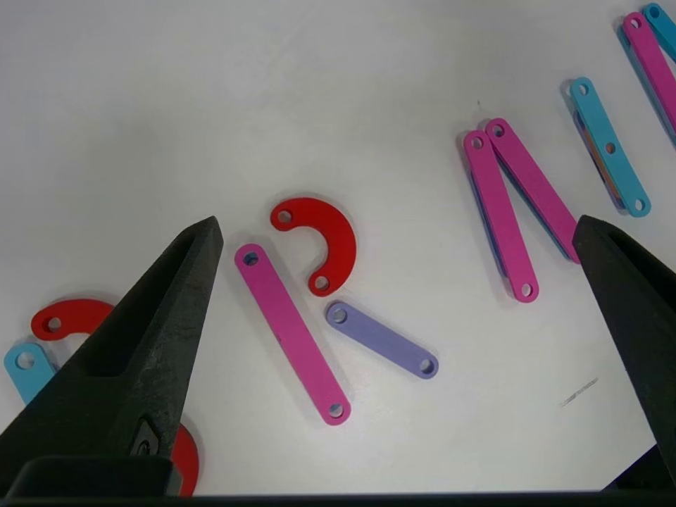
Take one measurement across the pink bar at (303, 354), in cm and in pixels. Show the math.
True size ≈ 13.1 cm
Endpoints: (243, 245), (341, 423)
Size in the image = √((341 - 243)² + (423 - 245)²) = 203 px
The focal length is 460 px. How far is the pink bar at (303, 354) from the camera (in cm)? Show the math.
Distance = focal length · true size / size in the image = 460 · 13.1 / 203 = 29.7 cm
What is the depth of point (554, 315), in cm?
34.4
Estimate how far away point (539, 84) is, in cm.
35.4
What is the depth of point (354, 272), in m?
0.31
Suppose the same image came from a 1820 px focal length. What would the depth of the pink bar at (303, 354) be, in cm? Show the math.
Distance = focal length · true size / size in the image = 1820 · 13.1 / 203 = 117.4 cm
